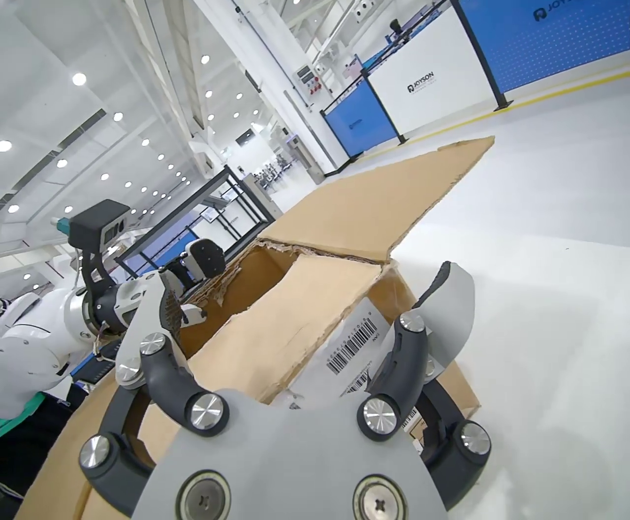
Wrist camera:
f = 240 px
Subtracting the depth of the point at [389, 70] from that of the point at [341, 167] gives 1.69 meters.
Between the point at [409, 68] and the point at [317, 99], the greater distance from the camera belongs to the point at [317, 99].
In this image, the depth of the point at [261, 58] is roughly 3.61 meters.
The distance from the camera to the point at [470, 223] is 1.30 meters.
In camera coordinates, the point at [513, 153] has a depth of 1.49 meters.
